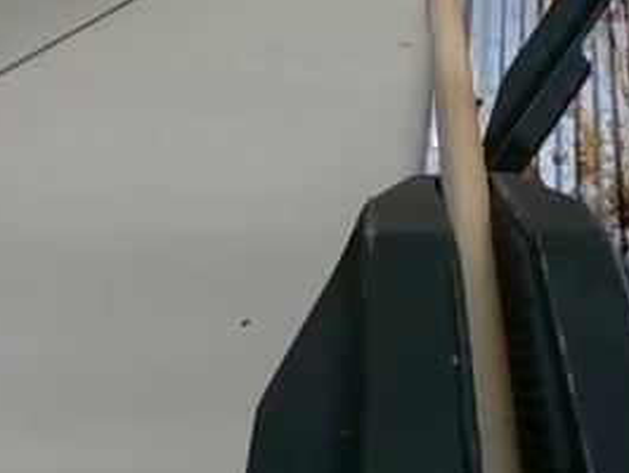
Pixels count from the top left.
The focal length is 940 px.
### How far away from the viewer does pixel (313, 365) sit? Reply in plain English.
Looking through the camera, pixel (313, 365) is about 7.1cm away.

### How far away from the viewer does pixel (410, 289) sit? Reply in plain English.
Looking through the camera, pixel (410, 289) is about 7.3cm away.

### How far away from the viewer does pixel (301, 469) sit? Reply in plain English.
Looking through the camera, pixel (301, 469) is about 6.5cm away.

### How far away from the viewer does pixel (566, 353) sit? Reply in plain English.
Looking through the camera, pixel (566, 353) is about 6.6cm away.

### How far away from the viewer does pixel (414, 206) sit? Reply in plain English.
Looking through the camera, pixel (414, 206) is about 8.4cm away.

